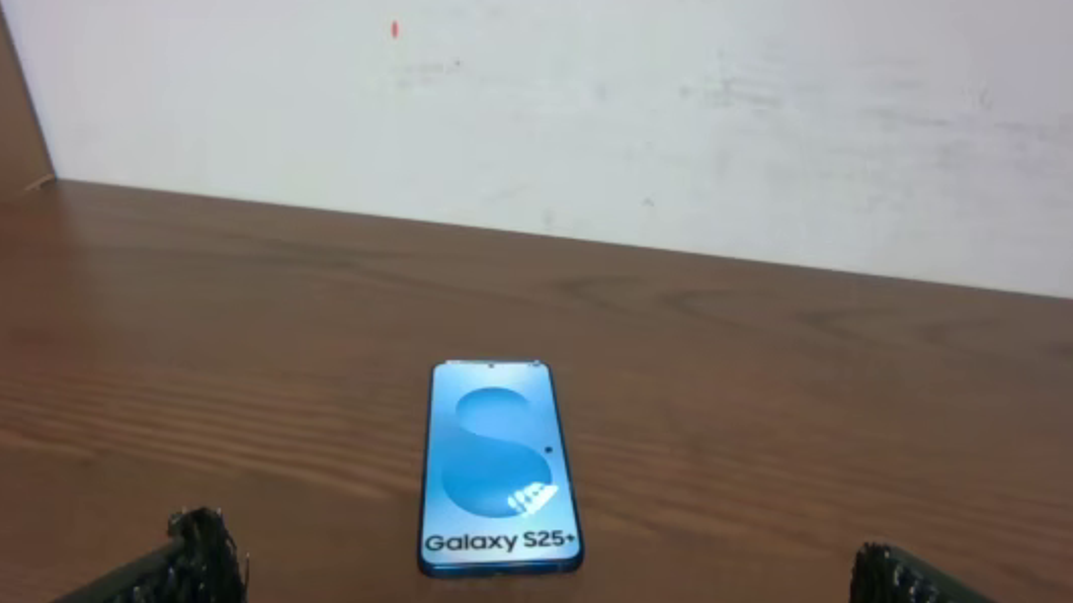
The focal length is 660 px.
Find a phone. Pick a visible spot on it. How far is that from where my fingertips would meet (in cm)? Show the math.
Where the fingertips would meet: at (538, 578), depth: about 9.5 cm
Phone: at (497, 514), depth: about 31.0 cm
Forward = object depth - fingertip depth = 31.0 - 9.5 = 21.5 cm
Right of the fingertips: about -2.2 cm
Down from the fingertips: about 4.6 cm
Straight-line distance = sqrt(forward^2 + right^2 + down^2) = sqrt(21.5^2 + (-2.2)^2 + 4.6^2) = 22.1 cm
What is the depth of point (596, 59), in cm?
54.7
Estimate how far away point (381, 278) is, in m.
0.525
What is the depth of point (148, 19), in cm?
57.3
